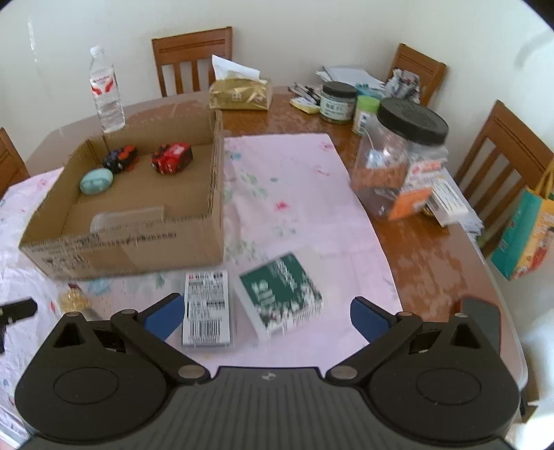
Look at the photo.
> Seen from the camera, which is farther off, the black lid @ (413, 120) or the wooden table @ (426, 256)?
the wooden table
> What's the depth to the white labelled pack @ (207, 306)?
0.237 metres
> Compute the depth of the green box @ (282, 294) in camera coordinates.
0.212 metres
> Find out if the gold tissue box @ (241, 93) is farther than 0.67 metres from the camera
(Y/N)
N
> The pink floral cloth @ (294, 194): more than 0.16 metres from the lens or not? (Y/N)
Y
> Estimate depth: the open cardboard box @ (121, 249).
0.225 metres
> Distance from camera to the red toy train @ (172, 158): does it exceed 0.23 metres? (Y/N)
Y
